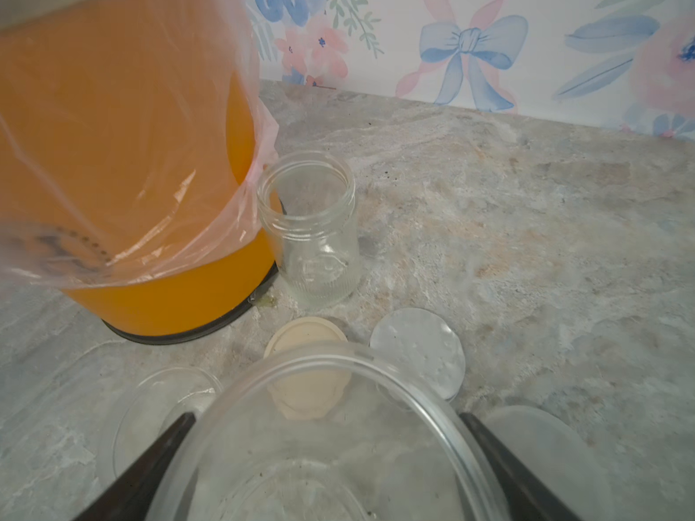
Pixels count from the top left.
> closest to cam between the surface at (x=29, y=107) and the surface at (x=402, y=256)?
surface at (x=29, y=107)
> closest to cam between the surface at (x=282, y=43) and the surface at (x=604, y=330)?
surface at (x=604, y=330)
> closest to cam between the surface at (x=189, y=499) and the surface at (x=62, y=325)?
surface at (x=189, y=499)
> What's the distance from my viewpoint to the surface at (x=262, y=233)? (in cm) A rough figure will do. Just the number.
27
